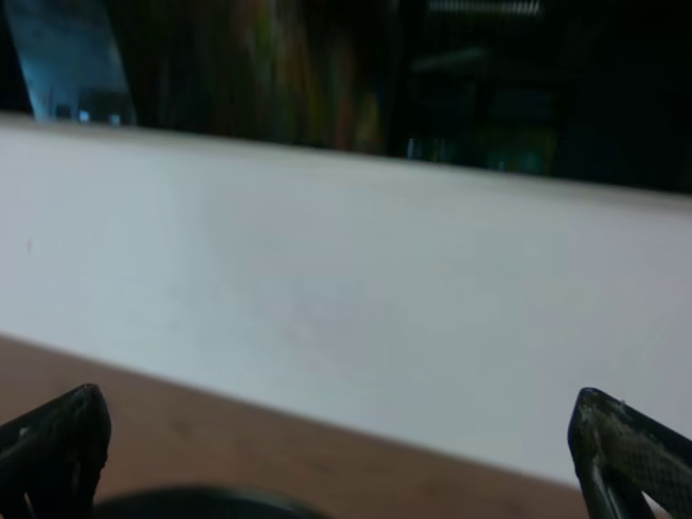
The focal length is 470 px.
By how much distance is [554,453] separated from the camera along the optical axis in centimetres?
60.8

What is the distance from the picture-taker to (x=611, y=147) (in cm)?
56.9

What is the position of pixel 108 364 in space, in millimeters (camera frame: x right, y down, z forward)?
(-378, 167, 733)

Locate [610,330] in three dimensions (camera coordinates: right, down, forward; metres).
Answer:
(0.323, 0.087, 0.577)

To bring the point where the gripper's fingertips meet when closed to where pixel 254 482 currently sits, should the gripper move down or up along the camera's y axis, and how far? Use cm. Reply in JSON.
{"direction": "down", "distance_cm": 21.3}

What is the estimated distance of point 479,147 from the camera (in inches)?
23.46

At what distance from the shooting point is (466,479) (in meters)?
0.583

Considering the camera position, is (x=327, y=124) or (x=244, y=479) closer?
(x=244, y=479)

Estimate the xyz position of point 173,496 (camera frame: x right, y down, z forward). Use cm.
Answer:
(-16.6, 22.9, 44.4)

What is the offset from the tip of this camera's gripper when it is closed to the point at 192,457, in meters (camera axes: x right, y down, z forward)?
(-0.176, 0.196, 0.444)

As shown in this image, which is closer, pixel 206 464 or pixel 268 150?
pixel 206 464

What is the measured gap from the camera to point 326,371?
0.656 metres

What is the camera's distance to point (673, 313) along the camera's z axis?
1.839 feet

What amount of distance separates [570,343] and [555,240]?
0.131m

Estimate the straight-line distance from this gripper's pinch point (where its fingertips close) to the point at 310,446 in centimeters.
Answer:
55.2

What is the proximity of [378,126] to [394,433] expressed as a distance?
1.370 feet

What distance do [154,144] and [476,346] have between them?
53.2cm

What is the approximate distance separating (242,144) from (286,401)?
37.0cm

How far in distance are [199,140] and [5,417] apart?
431 mm

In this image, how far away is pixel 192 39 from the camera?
652 mm

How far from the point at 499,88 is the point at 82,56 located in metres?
0.607

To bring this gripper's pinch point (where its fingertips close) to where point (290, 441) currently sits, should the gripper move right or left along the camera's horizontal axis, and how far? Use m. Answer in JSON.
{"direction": "left", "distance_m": 0.069}

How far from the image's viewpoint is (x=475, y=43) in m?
0.581

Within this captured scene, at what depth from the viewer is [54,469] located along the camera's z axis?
0.257ft
